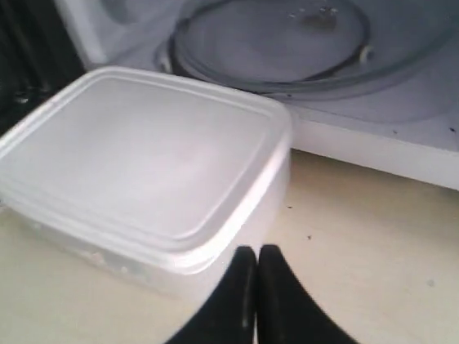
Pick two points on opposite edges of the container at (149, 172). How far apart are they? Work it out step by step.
Physical size ≈ 14.0 cm
Opposite edges: (114, 271), (166, 75)
Apparent size = √((166 − 114)² + (271 − 75)²) = 203 px
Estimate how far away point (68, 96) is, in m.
0.29
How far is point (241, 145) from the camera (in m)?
0.24
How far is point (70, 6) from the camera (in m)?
0.31
